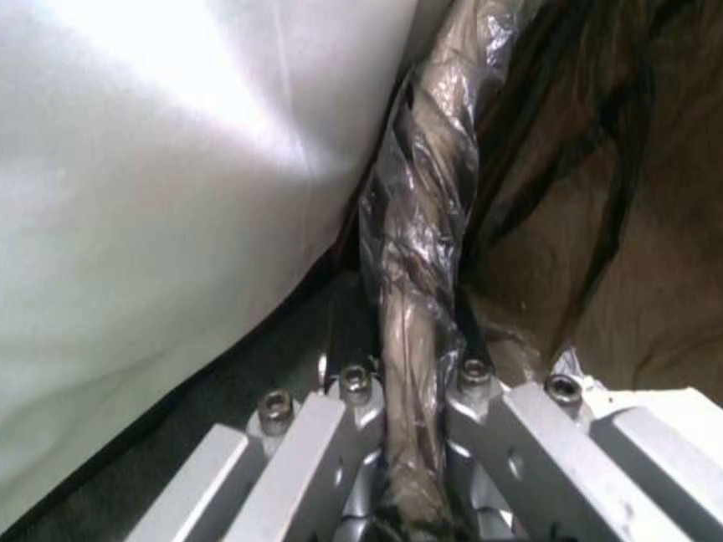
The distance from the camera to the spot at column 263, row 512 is 3 inches.
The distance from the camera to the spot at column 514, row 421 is 3 inches.
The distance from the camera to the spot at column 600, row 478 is 3 inches.
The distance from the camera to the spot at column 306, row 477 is 3 inches.
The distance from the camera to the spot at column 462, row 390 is 4 inches.
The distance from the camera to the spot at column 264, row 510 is 3 inches.
